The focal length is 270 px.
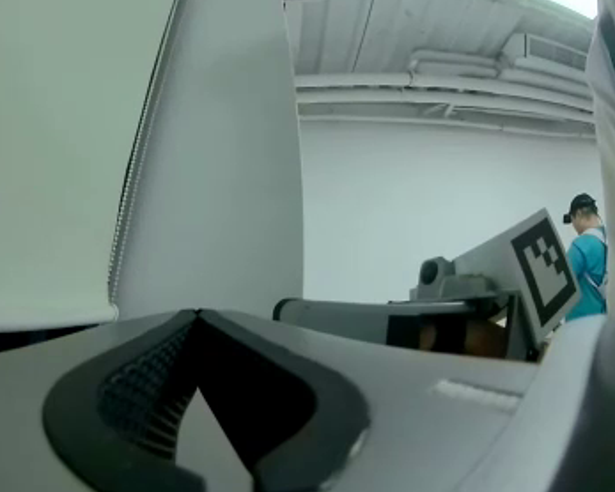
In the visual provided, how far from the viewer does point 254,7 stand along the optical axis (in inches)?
14.67

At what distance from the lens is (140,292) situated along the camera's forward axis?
27.6 centimetres

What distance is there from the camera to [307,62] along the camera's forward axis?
1.89 m

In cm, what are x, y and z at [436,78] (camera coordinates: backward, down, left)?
(-174.1, -109.9, -100.5)

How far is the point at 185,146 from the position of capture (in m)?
0.31

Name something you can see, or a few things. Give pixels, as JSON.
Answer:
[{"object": "chain", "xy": [132, 177]}]

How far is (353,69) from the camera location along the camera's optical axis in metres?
2.01

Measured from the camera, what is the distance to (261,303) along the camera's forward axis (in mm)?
292

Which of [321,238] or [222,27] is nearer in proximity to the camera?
[222,27]

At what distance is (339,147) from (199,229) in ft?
6.59

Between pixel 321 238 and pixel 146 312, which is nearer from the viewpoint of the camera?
pixel 146 312

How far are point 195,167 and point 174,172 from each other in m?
0.03

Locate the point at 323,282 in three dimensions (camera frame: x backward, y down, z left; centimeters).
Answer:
(-199.1, 25.3, -11.4)

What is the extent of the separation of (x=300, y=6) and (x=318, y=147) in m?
1.06

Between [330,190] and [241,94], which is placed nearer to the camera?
[241,94]

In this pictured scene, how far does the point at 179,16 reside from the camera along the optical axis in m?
0.36

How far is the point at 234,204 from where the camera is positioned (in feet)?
1.01

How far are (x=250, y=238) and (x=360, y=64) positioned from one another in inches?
88.56
